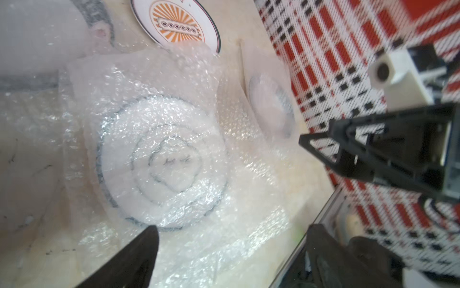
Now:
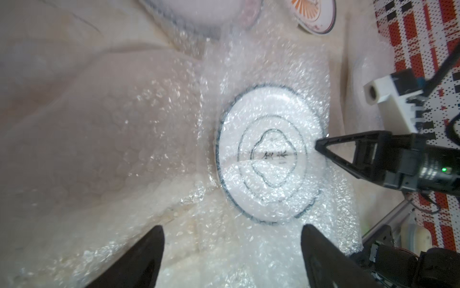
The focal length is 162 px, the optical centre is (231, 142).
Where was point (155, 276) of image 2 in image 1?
on the gripper
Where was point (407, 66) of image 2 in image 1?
[305, 76]
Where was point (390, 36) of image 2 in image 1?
[286, 53]
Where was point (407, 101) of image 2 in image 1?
moved
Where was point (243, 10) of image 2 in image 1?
[95, 52]
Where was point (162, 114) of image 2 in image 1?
out of view
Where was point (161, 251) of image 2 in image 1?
on the gripper
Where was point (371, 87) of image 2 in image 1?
moved
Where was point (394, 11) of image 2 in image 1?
[283, 34]
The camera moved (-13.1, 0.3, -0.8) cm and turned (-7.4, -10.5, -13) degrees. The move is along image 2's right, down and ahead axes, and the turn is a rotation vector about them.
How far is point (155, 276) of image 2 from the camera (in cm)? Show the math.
In image 1: it moves with the camera, so can't triangulate
Estimated depth ≈ 8.4 cm
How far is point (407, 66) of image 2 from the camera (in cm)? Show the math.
In image 1: (305, 76)
Lens distortion: small, but non-square pixels can throw off triangulation
Estimated depth ≈ 49.4 cm
